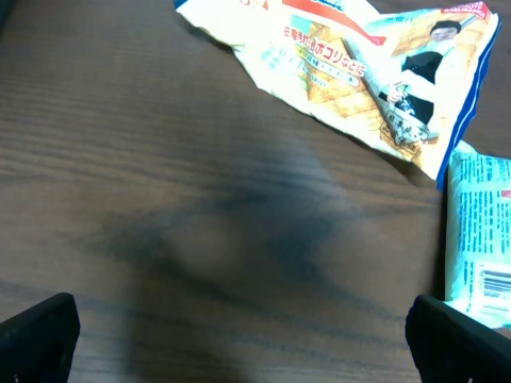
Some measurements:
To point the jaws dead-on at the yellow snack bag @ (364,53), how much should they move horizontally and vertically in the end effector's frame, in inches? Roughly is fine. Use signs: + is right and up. (3, 2)
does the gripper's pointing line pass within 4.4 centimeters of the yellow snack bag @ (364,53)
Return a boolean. false
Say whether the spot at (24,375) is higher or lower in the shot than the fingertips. lower
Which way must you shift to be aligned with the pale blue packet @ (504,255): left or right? right
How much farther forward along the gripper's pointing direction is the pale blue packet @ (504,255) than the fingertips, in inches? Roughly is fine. 3
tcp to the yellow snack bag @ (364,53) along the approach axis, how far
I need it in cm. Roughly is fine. 16
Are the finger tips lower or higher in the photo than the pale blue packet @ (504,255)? lower
